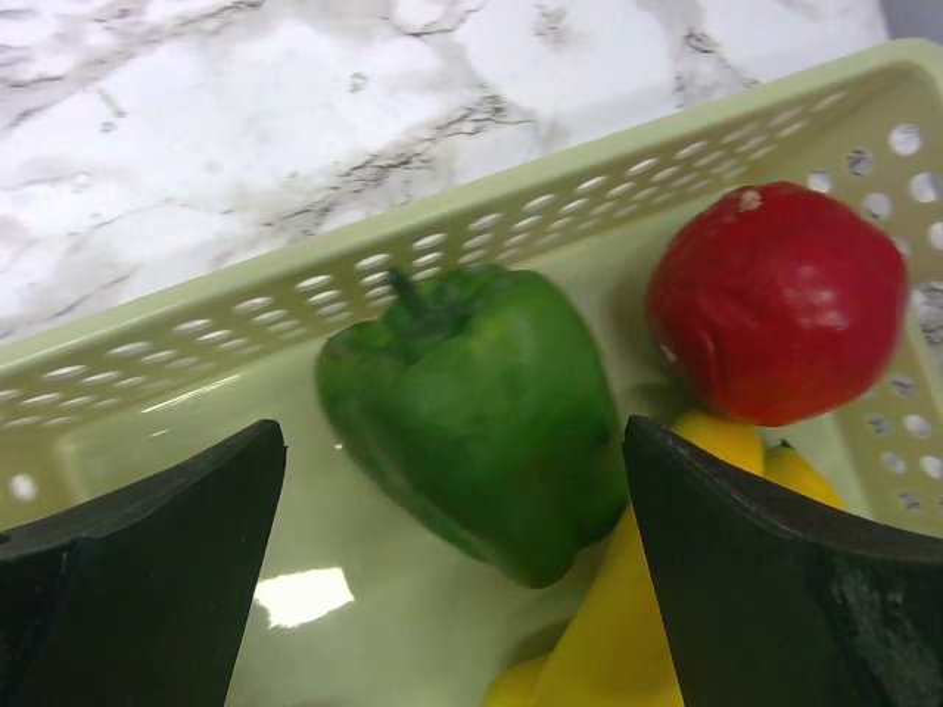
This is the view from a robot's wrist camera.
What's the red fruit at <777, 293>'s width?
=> 6.8 cm or so.
